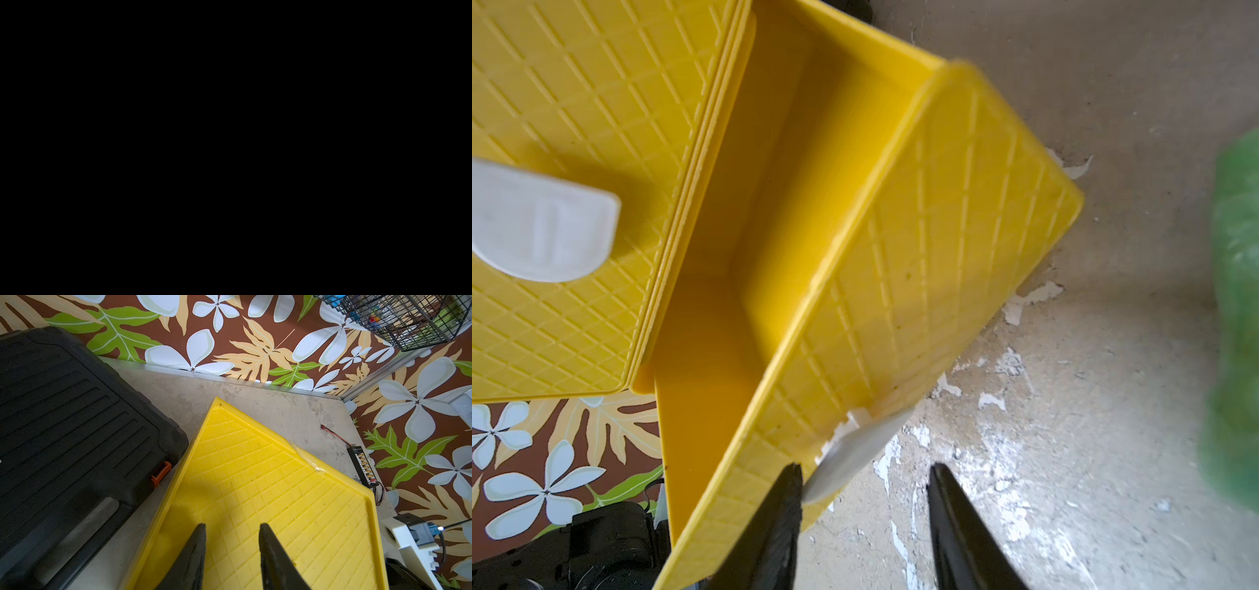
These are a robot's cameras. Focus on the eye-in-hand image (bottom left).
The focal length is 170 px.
Query: How far is the black tool case at column 63, row 410 in front of your fingers, counting only the direction they point? I need it in centimeters. No need to be exact.
Result: approximately 15 centimeters
Query: My fingers vs the black tool case at column 63, row 410: how far apart, left to right? I need it in centimeters. No need to be exact.
Result: left: 22 centimeters
